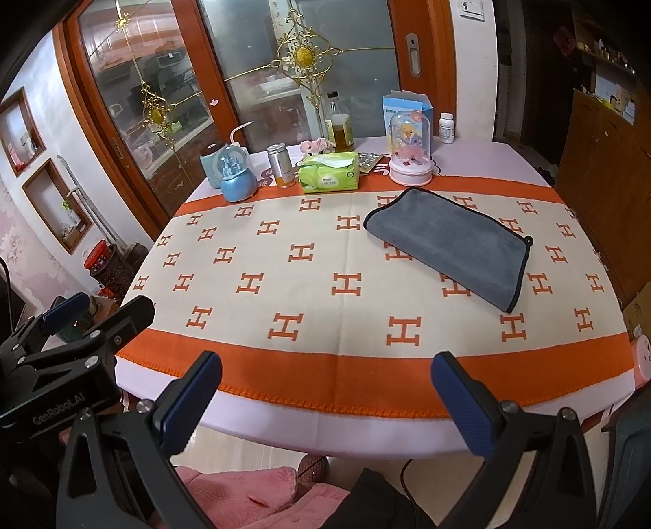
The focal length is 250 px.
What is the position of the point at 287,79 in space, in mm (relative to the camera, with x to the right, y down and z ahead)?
(-133, -692, 645)

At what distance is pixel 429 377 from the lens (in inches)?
11.15

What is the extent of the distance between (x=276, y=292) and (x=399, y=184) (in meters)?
0.380

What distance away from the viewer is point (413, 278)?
379mm

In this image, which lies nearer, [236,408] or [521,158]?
[236,408]

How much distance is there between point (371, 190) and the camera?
0.544m

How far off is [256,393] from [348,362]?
135 millimetres

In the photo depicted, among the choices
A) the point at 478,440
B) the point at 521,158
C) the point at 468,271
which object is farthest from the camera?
the point at 521,158

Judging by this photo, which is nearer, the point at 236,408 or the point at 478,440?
the point at 478,440

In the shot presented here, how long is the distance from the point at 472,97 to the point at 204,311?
1004 mm

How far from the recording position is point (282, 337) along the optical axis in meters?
0.358

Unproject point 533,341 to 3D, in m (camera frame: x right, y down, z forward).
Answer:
(0.309, 0.092, 0.266)

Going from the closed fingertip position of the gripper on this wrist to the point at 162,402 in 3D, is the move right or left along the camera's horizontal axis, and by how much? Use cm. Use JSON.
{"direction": "left", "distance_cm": 6.3}

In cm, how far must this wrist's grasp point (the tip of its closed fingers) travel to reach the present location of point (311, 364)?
21.3

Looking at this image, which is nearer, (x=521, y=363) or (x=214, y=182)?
(x=521, y=363)

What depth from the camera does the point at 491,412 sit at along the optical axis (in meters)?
0.065

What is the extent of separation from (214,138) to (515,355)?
1204 millimetres

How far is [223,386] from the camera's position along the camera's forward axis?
12.68 inches

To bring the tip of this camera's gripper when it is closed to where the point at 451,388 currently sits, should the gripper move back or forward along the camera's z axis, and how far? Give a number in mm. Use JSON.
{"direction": "back", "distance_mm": 38}

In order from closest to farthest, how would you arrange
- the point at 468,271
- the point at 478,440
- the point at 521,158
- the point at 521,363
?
the point at 478,440, the point at 521,363, the point at 468,271, the point at 521,158

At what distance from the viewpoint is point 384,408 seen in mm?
271

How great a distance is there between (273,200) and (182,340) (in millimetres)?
393

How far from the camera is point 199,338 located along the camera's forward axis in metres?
0.382

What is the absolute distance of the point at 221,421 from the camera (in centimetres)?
29.2

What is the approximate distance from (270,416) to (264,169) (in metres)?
0.697

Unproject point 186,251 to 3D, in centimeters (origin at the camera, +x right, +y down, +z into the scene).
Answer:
(-34.6, -7.0, 54.2)

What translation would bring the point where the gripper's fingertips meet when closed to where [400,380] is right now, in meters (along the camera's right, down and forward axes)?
(0.093, 0.092, 0.160)
